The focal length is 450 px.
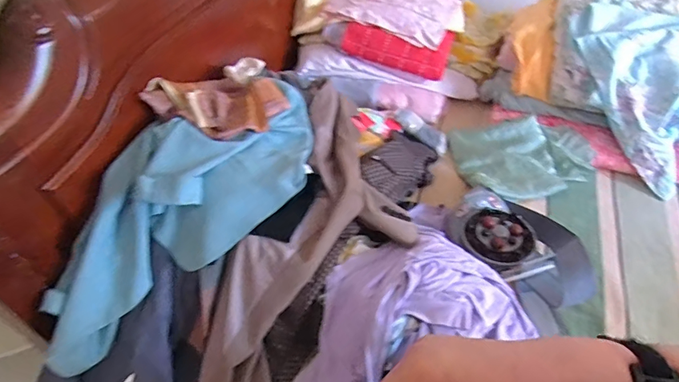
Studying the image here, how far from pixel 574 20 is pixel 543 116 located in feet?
0.90

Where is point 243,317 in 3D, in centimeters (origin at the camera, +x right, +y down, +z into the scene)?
(-19.0, 25.1, 89.0)

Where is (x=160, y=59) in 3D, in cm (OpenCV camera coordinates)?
(-53.2, -39.3, 133.9)

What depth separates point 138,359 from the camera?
900 millimetres

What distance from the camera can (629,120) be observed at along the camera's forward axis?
3.834ft

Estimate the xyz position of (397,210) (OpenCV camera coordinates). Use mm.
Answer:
(130, 44, 1015)

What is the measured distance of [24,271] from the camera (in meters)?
0.82

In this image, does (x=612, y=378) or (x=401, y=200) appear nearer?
(x=612, y=378)

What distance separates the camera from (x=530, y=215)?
1.09 metres

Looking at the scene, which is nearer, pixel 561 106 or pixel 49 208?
pixel 49 208

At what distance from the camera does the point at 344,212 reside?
0.95m

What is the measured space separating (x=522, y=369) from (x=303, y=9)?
1.35 metres

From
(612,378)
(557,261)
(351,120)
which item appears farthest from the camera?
(351,120)

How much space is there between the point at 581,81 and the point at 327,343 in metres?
0.95

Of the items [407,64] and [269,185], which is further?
[407,64]

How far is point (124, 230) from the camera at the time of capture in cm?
90.0

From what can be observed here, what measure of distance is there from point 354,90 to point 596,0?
754 millimetres

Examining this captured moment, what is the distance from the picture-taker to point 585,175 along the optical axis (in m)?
1.24

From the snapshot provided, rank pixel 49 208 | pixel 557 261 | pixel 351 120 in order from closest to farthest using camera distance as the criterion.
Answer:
pixel 49 208
pixel 557 261
pixel 351 120

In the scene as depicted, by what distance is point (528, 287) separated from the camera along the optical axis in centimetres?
98.8

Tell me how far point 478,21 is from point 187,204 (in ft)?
3.57

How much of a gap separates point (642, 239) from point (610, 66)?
45.1 cm

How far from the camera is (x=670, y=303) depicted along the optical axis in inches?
38.96
